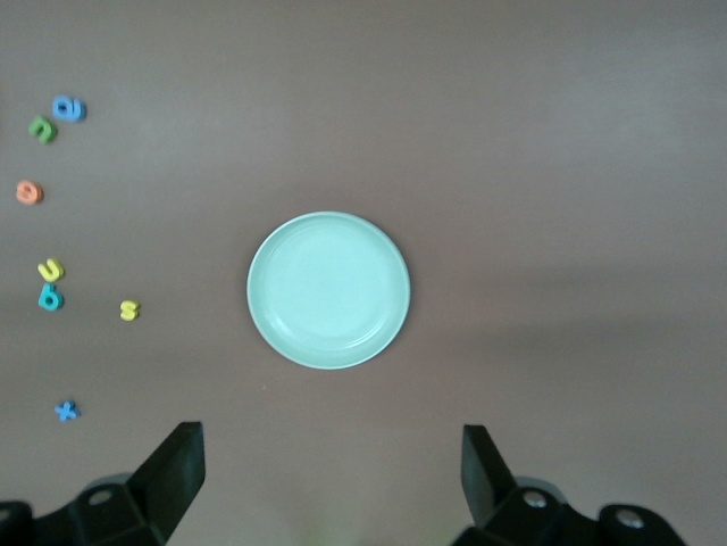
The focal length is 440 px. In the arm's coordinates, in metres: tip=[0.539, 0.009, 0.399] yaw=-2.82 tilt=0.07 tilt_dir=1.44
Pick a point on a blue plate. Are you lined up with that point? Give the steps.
Blue plate: at (329, 278)
Where the gripper would land: (364, 266)
Gap right in the image: about -0.043 m
Gap up in the image: about -0.014 m
Image right, in the arm's axes = (cos(yaw), sin(yaw)) = (cos(-2.82), sin(-2.82)) = (-0.949, -0.316)
Image up, in the arm's axes = (-sin(yaw), cos(yaw)) = (0.316, -0.949)
Move = gap right * image right + gap up * image up = -0.043 * (-0.949, -0.316) + (-0.014) * (0.316, -0.949) = (0.036, 0.027) m
Target = tip + move = (0.539, 0.009) + (0.036, 0.027) = (0.575, 0.036) m
Distance to move = sqrt(0.036^2 + 0.027^2) = 0.045 m
Lined up (within 0.02 m)? 0.045 >= 0.02, so no
